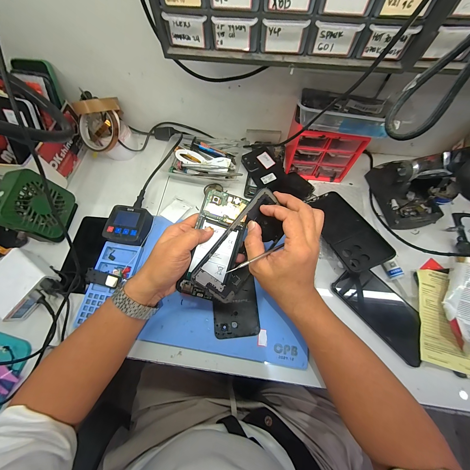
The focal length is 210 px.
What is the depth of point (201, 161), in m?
0.450
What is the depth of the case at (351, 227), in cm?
39.0
